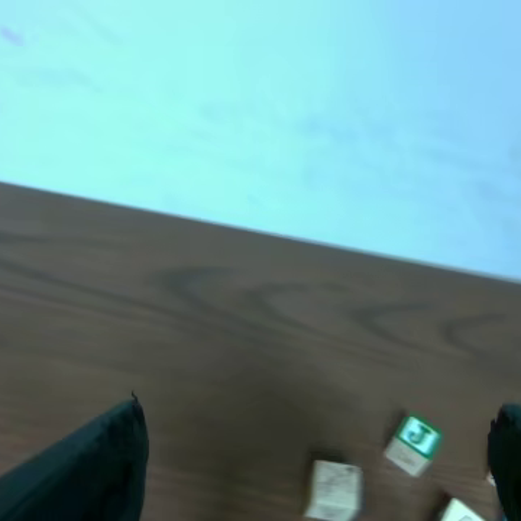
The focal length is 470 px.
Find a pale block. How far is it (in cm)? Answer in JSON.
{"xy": [332, 485], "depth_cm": 32.6}
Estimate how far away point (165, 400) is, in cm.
37.7
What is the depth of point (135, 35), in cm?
41.5
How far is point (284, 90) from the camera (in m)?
0.440
